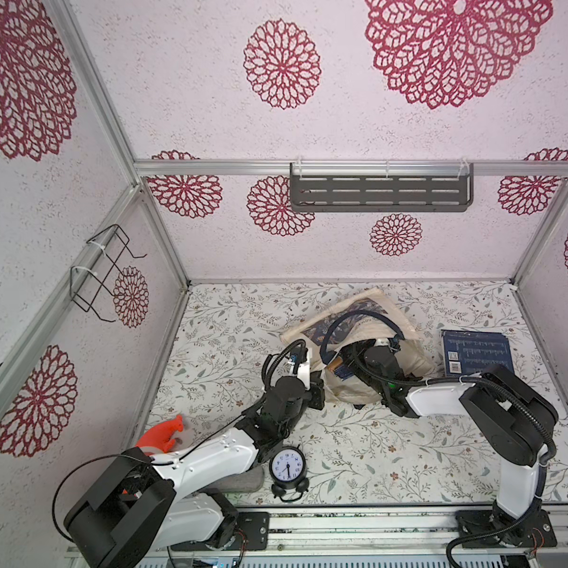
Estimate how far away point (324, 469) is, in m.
0.838
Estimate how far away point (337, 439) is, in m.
0.889
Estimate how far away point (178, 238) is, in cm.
114.0
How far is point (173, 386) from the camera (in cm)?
98.1
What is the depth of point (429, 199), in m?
0.957
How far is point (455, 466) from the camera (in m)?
0.845
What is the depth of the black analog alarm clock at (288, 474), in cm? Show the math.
Endpoints: (270, 475), (305, 472)
Real size: about 8.3 cm
Apparent size = sqrt((305 - 270)^2 + (475 - 472)^2) = 35 px
Focal length: about 350 px
Distance = focal length * real size / apparent size = 350 * 8.3 / 35 = 83.0 cm
